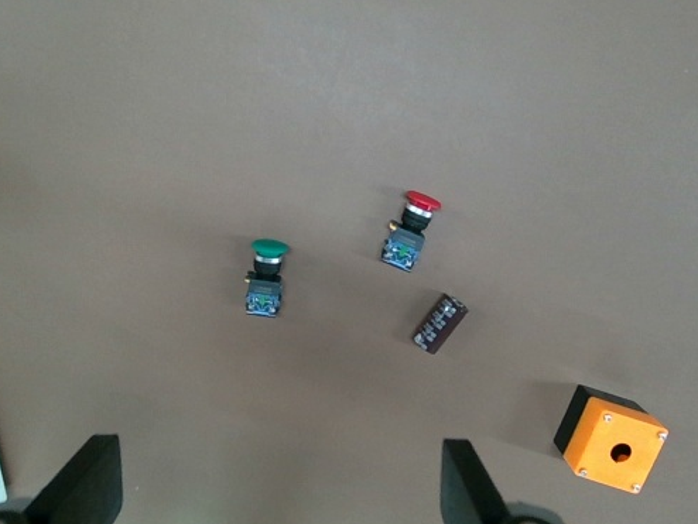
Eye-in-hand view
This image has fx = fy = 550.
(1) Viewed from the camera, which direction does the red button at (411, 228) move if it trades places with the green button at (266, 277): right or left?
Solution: left
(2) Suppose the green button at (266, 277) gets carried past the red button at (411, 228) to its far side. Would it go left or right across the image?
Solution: right
